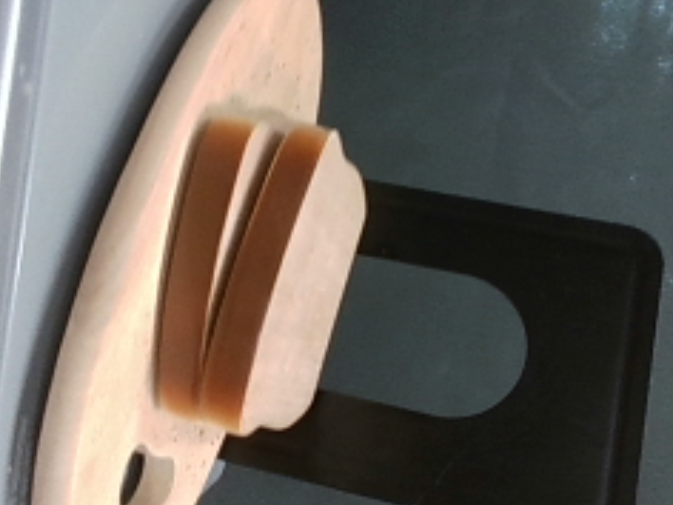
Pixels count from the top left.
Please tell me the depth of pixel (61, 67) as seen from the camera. About 19.5 cm.
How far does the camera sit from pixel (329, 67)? About 50.1 cm.
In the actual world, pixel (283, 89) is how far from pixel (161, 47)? About 6.0 cm.
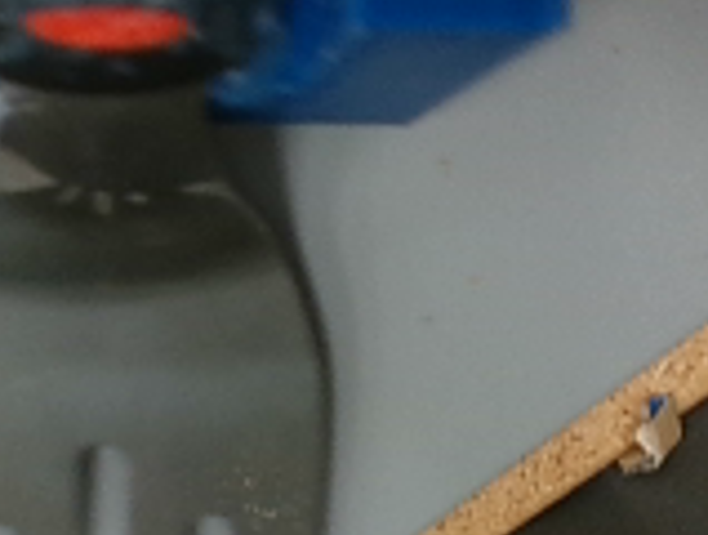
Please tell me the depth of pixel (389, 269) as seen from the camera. About 12.8 cm.
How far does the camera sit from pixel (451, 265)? About 12.9 cm.
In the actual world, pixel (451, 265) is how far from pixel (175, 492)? About 3.4 cm.
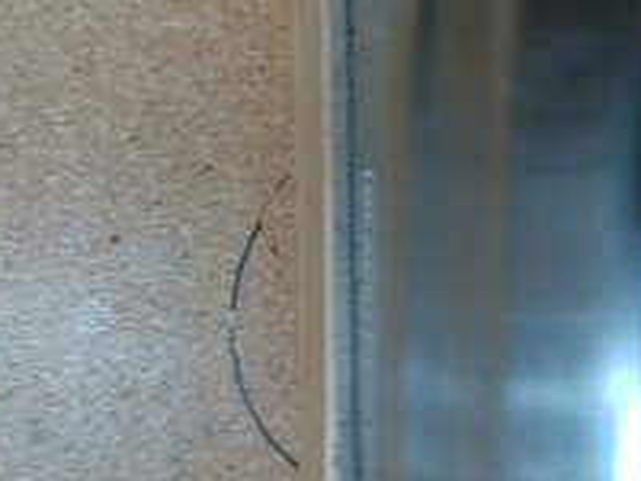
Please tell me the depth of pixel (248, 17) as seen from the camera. About 28.3 cm.
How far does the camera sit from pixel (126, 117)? About 28.1 cm.
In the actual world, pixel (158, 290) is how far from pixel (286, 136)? About 5.8 cm.
